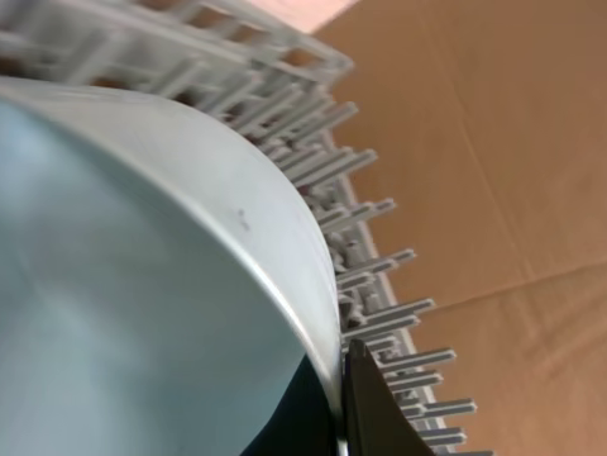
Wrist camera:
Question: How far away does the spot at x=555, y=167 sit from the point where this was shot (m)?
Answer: 0.417m

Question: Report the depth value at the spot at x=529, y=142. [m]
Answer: 0.427m

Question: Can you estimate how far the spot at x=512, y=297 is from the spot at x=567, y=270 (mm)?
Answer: 64mm

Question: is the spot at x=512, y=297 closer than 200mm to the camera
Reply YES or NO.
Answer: NO

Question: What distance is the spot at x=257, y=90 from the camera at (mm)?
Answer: 380mm

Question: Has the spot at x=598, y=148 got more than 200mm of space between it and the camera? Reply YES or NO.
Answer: YES

